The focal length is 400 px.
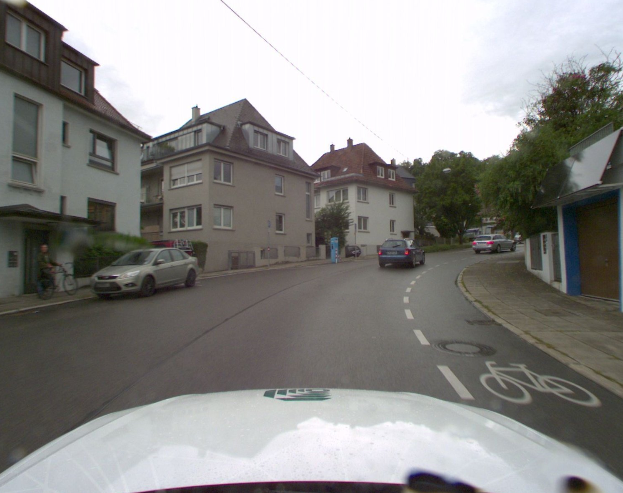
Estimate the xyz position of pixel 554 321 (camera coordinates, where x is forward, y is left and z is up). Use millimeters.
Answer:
(7385, -4234, -1287)

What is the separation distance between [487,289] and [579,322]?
4.73 metres

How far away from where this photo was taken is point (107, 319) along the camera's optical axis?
809cm

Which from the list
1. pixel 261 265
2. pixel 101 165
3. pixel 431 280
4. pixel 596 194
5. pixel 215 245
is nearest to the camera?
pixel 596 194

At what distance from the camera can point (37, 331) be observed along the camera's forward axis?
23.1 ft

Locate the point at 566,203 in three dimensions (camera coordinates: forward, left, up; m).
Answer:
(10.68, -6.46, 1.08)

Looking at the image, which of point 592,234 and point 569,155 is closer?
point 592,234

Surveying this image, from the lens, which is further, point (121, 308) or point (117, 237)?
point (117, 237)

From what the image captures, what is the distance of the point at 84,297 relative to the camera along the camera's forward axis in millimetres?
12161

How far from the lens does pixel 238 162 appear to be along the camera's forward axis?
28.0 metres

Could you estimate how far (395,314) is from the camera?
27.0 ft

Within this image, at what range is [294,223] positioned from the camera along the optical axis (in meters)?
33.0

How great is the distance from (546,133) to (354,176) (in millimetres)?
28569

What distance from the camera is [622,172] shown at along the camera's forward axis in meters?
8.17

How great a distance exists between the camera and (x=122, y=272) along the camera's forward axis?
11.6 m

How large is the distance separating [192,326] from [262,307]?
6.95 feet

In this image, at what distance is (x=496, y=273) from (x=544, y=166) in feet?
15.2

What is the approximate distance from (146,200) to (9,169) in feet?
62.7

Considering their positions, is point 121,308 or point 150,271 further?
point 150,271

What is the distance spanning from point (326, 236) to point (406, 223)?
15.0 metres

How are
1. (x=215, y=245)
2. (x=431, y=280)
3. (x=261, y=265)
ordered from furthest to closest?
(x=261, y=265)
(x=215, y=245)
(x=431, y=280)

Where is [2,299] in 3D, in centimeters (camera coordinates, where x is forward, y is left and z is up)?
(1189, 948, -158)

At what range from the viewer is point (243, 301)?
983cm
